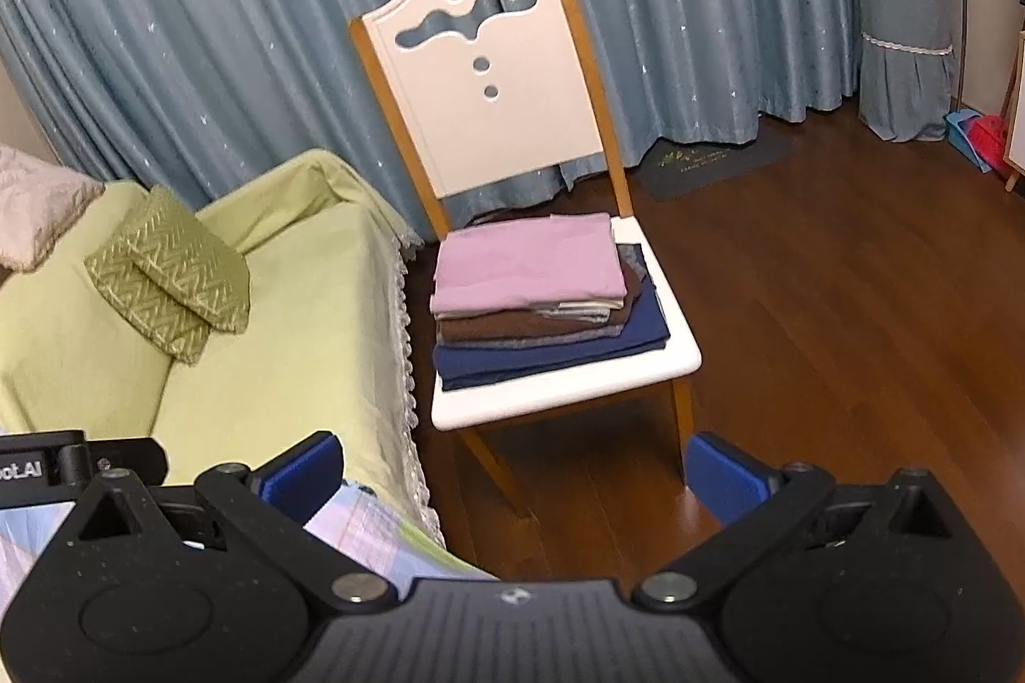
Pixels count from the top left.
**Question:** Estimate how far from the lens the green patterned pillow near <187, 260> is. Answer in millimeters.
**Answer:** 966 millimeters.

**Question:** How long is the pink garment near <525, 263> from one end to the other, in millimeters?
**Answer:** 242 millimeters.

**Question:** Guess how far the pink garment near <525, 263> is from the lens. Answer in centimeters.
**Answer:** 69.2 centimeters.

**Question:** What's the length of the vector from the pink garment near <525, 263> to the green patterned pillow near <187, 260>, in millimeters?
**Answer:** 774 millimeters.

